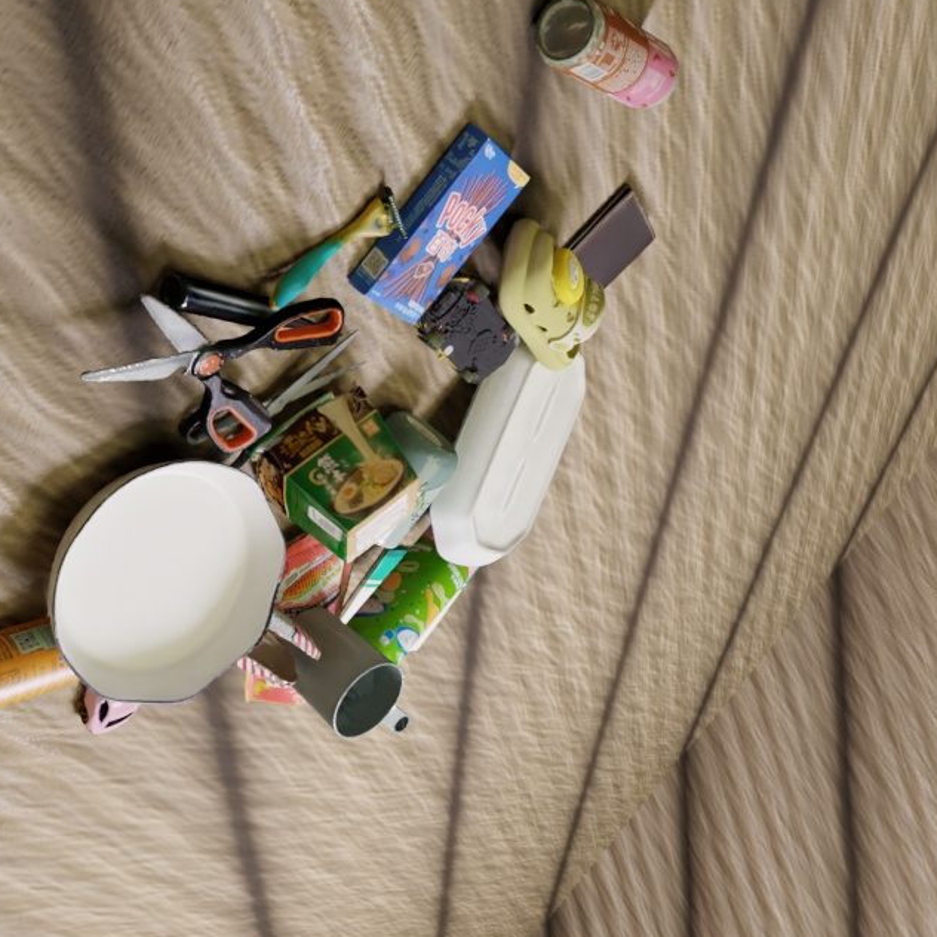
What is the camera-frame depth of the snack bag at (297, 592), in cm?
132.9
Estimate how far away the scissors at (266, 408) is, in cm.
110.1
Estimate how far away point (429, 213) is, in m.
1.081
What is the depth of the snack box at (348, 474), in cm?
115.0
